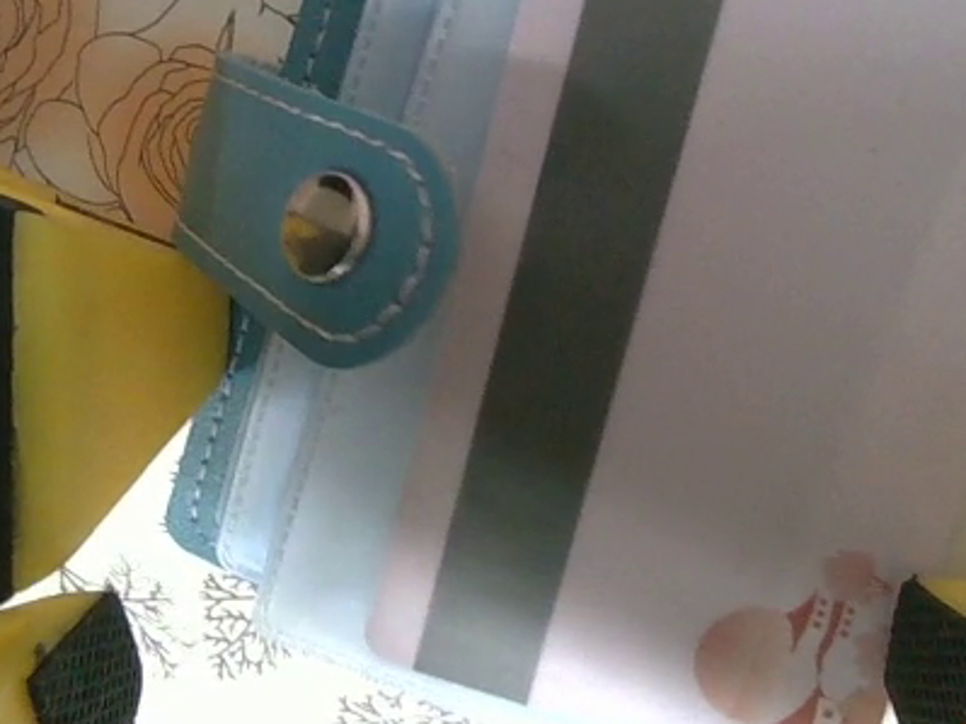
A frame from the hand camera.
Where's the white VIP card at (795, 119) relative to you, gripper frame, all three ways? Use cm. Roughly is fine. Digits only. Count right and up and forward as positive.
[+3, +5, +1]
